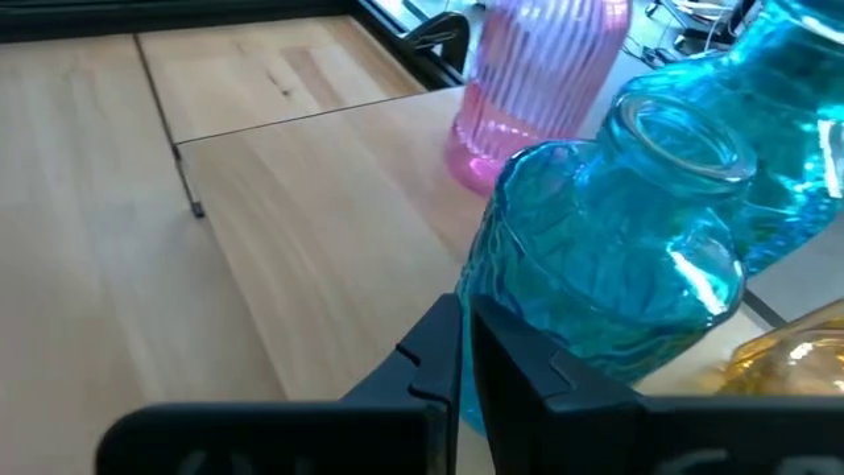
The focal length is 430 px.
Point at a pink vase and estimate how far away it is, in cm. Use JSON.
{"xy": [536, 66], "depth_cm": 17.6}
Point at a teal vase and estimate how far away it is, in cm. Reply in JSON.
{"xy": [620, 251], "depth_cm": 9.5}
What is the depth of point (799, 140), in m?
0.116
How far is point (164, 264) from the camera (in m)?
0.216
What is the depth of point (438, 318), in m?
0.087
